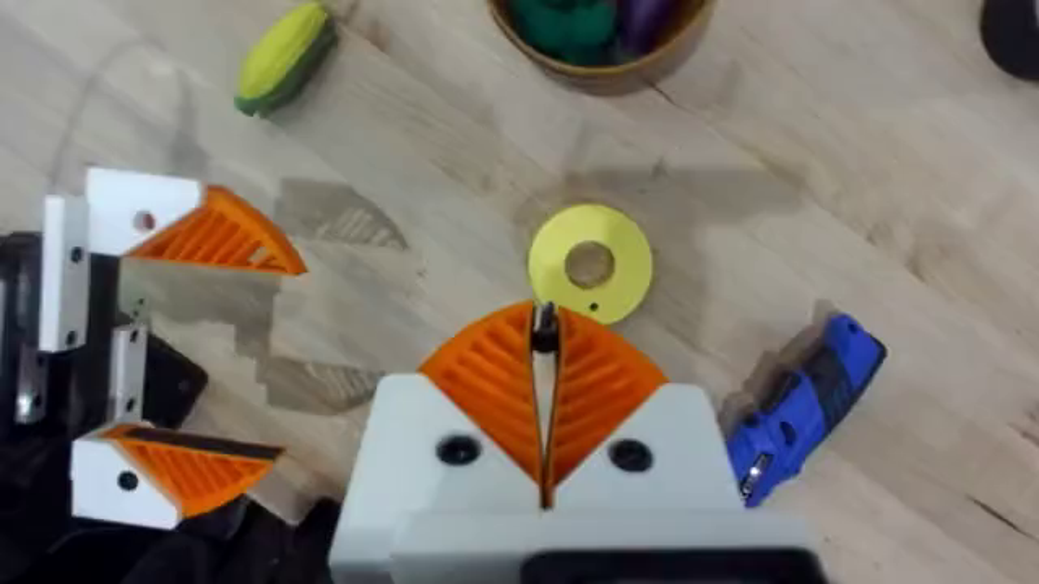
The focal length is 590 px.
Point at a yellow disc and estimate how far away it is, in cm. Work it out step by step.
Position in the image: (590, 234)
Edge pixels: (535, 241), (650, 280)
Span in the image = sqrt((650 - 535)**2 + (280 - 241)**2) = 121 px
True span ~ 8.6 cm
Depth = focal length * true span / span in the image = 590 * 8.6 / 121 = 41.9 cm
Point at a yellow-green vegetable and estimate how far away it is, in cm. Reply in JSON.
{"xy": [286, 55], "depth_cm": 39.8}
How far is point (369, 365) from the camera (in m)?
0.461
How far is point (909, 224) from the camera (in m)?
0.421
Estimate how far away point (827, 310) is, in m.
0.434
